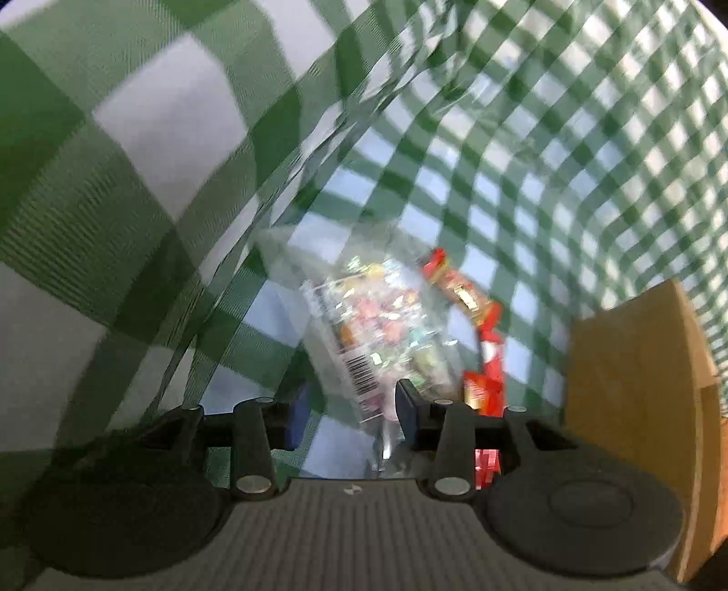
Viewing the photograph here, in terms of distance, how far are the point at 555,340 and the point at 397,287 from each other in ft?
0.624

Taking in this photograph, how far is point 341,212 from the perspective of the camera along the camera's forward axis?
0.236 m

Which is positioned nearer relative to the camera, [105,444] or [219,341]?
[105,444]

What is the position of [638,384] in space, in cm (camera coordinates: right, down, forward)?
(23.6, 6.7, 20.1)

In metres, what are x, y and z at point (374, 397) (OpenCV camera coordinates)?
(0.011, 0.051, 0.181)

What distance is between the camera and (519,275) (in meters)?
0.298

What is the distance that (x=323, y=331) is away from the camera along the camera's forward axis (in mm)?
193

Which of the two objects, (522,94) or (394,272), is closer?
(394,272)

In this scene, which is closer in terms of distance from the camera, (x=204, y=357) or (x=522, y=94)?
(x=204, y=357)

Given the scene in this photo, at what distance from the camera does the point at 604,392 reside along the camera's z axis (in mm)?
233

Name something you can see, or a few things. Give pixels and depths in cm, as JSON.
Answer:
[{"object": "box", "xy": [637, 364], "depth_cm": 21.1}]

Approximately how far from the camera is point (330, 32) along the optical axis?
0.318ft

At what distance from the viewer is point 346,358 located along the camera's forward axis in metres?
0.187

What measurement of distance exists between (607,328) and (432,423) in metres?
0.281

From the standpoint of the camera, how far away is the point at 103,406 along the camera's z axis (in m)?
0.068

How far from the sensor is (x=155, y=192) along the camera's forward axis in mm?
58

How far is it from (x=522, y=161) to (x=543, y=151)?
3.5cm

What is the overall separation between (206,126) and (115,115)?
25 mm
